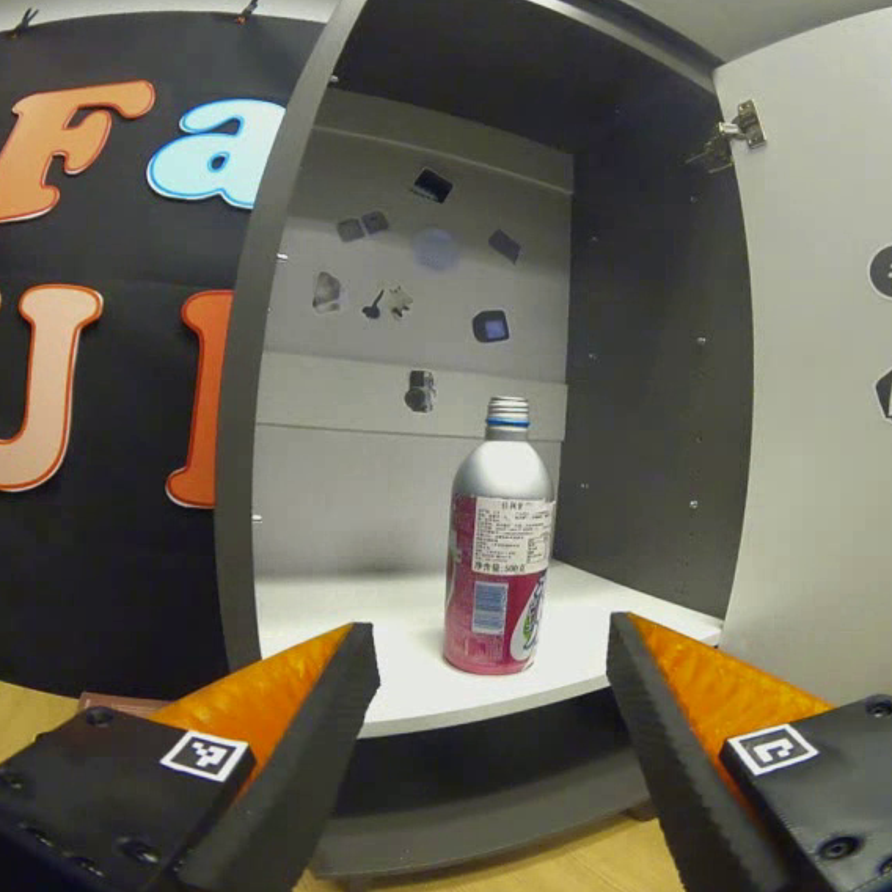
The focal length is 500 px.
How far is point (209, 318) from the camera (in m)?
0.564
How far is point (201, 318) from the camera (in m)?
0.558
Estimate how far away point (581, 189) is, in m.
0.612
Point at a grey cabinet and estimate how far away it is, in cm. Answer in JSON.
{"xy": [300, 346], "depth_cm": 46.6}
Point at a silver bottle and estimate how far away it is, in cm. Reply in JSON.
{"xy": [498, 550], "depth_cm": 28.2}
